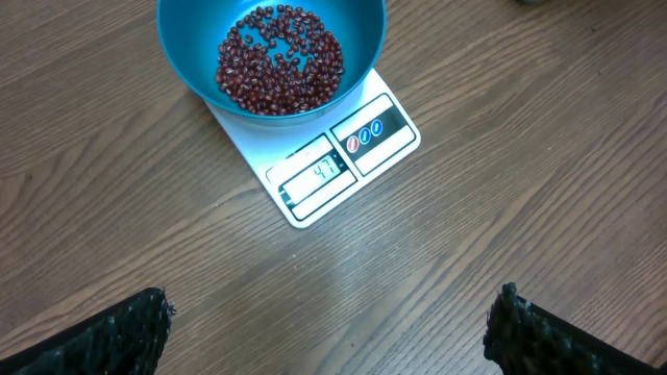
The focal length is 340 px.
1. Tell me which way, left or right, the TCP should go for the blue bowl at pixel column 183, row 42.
Left.
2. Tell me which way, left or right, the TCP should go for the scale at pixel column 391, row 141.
Right.
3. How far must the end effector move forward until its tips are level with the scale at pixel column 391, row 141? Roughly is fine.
24 centimetres.
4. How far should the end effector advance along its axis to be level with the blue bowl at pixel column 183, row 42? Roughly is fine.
21 centimetres.
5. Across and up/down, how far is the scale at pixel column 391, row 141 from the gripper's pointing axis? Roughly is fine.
Right 5 centimetres, then down 3 centimetres.
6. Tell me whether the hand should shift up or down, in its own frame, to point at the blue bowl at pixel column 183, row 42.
Up.
